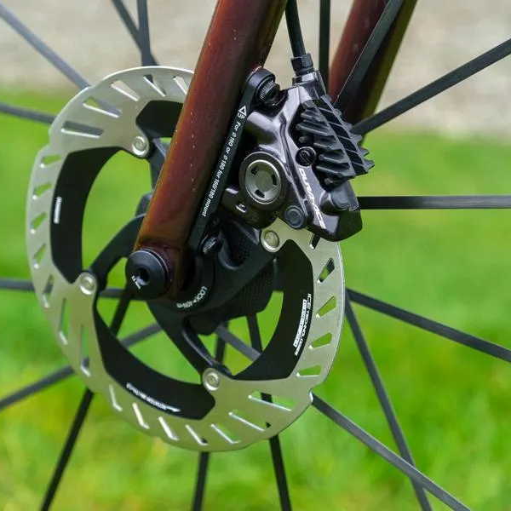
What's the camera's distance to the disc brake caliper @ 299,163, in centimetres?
60.4cm.
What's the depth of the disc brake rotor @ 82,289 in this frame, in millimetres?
682mm.
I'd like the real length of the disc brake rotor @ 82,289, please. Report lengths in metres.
0.156m.
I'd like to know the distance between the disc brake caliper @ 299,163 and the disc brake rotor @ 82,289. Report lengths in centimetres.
12.6cm.
